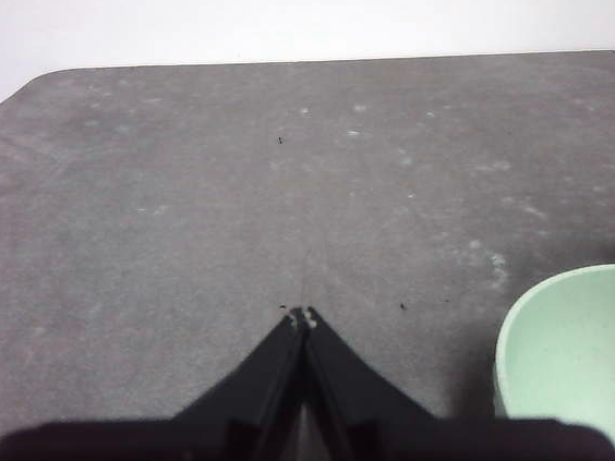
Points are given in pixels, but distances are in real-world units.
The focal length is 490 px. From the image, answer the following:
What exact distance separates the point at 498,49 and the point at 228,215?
22.34 inches

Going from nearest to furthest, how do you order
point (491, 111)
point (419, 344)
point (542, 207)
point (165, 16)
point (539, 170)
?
1. point (419, 344)
2. point (542, 207)
3. point (539, 170)
4. point (491, 111)
5. point (165, 16)

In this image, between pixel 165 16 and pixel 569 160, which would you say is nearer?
pixel 569 160

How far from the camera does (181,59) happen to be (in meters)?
0.740

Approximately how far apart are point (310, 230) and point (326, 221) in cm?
1.8

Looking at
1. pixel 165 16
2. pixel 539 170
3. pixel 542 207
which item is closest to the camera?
pixel 542 207

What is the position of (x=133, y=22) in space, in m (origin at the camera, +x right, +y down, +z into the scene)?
(-0.249, -0.299, 0.707)

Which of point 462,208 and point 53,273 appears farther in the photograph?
point 462,208

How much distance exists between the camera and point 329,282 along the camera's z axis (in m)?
0.330

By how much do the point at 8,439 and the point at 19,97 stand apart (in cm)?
71.4

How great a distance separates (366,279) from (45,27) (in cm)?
64.1

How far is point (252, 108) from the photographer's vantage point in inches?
23.55

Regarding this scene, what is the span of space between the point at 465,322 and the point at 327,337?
209 mm

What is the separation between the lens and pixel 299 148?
0.502 metres

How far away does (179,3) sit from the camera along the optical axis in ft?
2.285

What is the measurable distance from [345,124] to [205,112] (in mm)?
169

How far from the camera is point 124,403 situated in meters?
0.256

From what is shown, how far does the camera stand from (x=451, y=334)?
0.291m

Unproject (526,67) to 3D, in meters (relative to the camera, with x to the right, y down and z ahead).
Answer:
(0.308, -0.231, 0.702)

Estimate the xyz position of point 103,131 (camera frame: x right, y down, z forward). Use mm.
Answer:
(-226, -110, 547)

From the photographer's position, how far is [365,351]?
28.1 centimetres

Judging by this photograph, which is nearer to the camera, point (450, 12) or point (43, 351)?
point (43, 351)

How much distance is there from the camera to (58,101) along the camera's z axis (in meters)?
0.628
